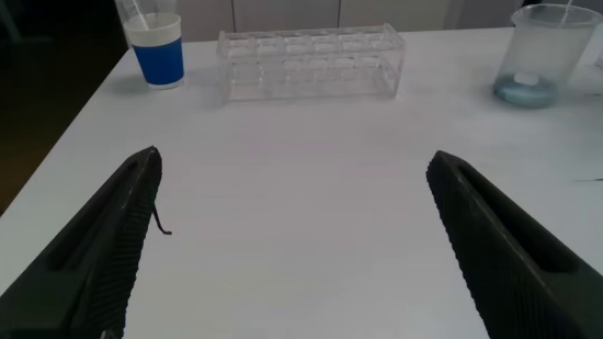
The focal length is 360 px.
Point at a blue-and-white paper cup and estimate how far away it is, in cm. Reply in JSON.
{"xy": [156, 42], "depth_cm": 48.1}
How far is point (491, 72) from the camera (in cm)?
52.2
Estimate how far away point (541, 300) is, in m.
0.068
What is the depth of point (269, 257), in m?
0.297
